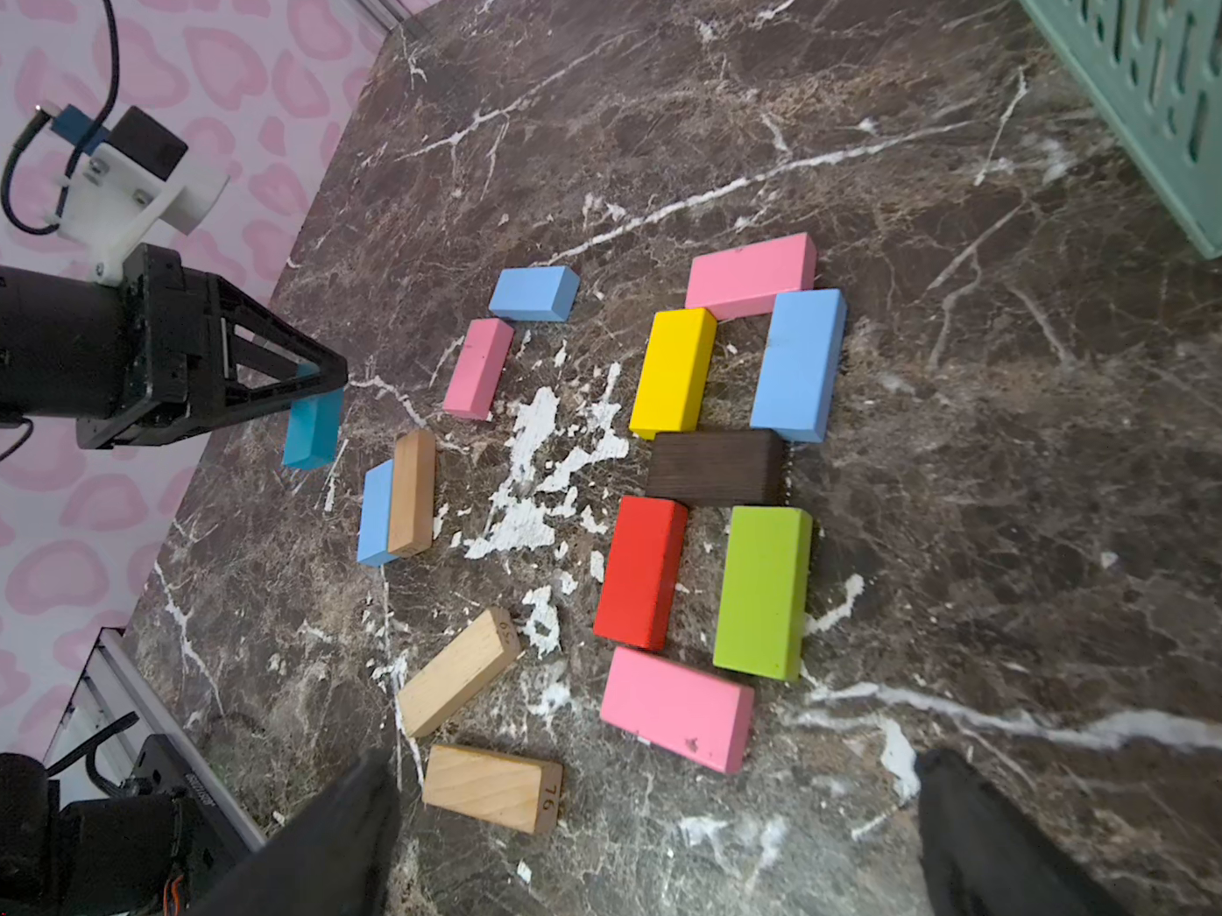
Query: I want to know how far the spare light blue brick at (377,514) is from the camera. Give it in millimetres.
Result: Its depth is about 381 millimetres.
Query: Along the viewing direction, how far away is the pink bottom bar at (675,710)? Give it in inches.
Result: Approximately 9.1 inches.
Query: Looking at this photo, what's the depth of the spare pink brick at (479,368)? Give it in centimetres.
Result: 37.4 centimetres or so.
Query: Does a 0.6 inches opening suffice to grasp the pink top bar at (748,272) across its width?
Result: no
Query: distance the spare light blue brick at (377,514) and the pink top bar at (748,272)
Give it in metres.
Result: They're about 0.272 metres apart.
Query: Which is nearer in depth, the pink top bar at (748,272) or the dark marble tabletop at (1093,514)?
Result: Closer: the dark marble tabletop
